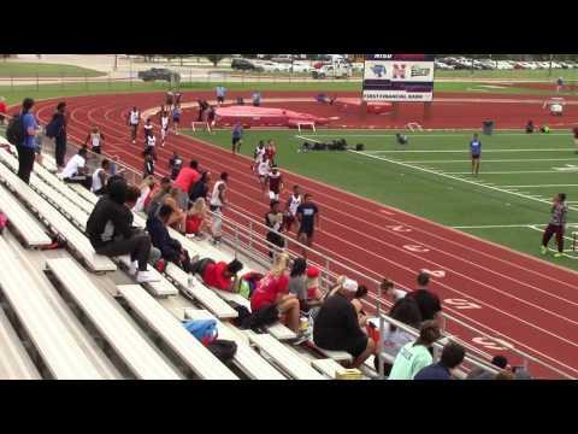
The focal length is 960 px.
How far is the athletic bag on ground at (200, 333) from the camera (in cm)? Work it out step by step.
Opposite edges: (182, 324), (217, 324)
Actual span: about 32.0 cm
Span in pixels = 217 - 182 = 35 px
Distance = focal length * actual span / span in pixels = 960 * 32.0 / 35 = 877.7 cm
